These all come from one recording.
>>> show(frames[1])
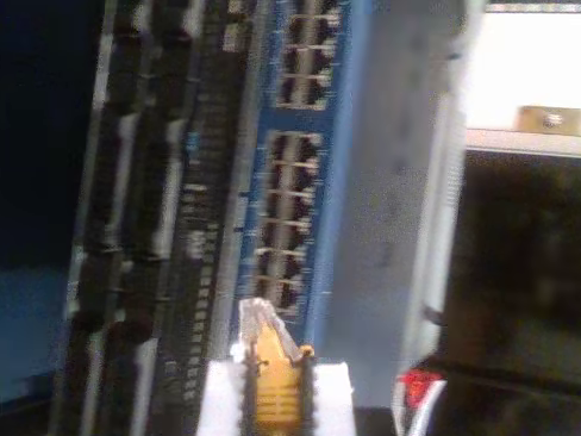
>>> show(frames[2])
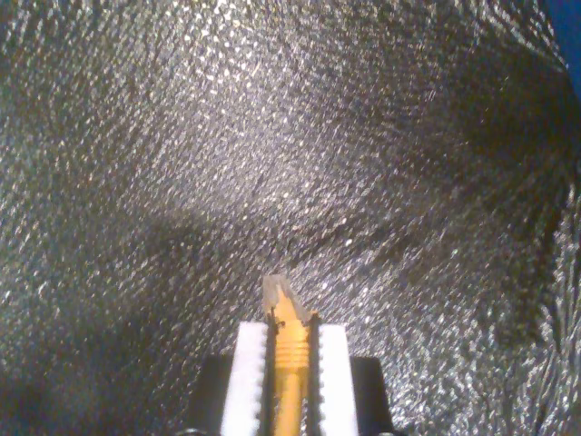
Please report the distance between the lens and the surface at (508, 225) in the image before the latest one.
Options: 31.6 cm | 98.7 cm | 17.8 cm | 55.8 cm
98.7 cm
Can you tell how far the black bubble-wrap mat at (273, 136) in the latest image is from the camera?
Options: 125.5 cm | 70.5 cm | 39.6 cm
39.6 cm
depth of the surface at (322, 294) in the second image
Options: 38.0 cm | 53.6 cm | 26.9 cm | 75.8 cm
38.0 cm
